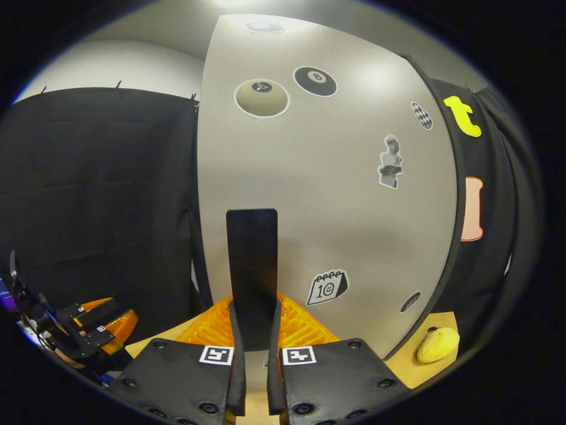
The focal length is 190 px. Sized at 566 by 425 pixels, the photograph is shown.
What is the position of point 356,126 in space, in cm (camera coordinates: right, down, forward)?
(7.0, -8.8, 14.7)

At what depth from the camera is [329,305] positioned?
154mm

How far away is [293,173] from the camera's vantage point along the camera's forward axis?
143 mm

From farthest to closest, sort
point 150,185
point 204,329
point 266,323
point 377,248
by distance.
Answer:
1. point 150,185
2. point 377,248
3. point 266,323
4. point 204,329

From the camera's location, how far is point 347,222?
0.496 feet

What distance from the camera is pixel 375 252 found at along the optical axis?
0.157m

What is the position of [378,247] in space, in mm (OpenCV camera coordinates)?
(89, 36, 157)

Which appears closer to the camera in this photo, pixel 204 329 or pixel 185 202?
pixel 204 329

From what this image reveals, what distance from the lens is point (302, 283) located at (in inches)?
5.86

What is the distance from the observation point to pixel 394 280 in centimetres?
16.2

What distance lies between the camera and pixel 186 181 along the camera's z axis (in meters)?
0.391

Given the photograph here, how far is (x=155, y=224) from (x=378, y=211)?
1.348 ft

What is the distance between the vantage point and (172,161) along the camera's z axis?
36.7 cm

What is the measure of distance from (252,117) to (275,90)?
4.0 cm

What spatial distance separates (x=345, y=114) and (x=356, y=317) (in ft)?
0.736

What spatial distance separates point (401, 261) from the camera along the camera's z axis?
162 millimetres

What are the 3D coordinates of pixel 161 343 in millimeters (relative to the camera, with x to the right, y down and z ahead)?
(-57, 74, 57)

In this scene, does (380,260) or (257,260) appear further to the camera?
(380,260)

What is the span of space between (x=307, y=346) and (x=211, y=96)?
21.0 centimetres

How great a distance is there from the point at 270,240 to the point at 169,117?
46.4 centimetres

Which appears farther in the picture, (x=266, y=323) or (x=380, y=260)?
(x=380, y=260)

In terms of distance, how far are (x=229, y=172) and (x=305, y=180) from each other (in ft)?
0.193

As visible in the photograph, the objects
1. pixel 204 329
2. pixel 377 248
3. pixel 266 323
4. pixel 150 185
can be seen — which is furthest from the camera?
pixel 150 185
